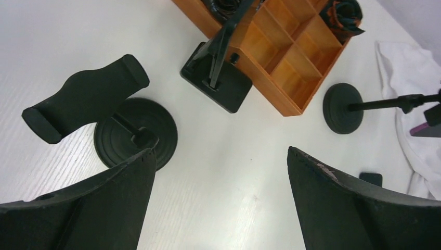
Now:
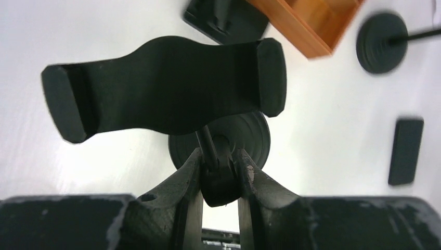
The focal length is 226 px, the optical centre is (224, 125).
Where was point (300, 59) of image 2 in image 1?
[277, 115]
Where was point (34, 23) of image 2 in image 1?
[54, 67]
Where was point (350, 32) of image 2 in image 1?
[318, 97]
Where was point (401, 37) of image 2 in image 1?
[358, 104]
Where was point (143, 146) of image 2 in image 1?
hidden
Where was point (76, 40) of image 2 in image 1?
hidden
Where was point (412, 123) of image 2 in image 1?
[373, 176]
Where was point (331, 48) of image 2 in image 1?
[301, 109]
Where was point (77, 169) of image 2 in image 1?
hidden
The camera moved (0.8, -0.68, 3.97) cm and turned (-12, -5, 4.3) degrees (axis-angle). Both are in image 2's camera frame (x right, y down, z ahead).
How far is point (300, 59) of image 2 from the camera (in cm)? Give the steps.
Same point in image 1: (277, 115)
Lens distortion: small
Without the rotation = (277, 115) rotated by (12, 5, -4.3) degrees = (298, 61)
Disparity in x = 298 - 300 = -2 px, too small to triangulate
Depth ≈ 36.1 cm
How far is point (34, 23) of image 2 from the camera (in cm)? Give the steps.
Same point in image 1: (54, 67)
Lens distortion: small
Without the rotation = (54, 67) rotated by (12, 5, -4.3) degrees = (67, 31)
Disparity in x = 67 - 34 = 33 px
Pixels from centre = 67 - 224 = -157 px
Depth = (focal length × move right - pixels from centre × move ahead) / disparity = (226 × 0.8 - (-157) × 3.97) / 33 = (180.8 - (-623.29)) / 33 = 804.09 / 33 = 24.4 cm
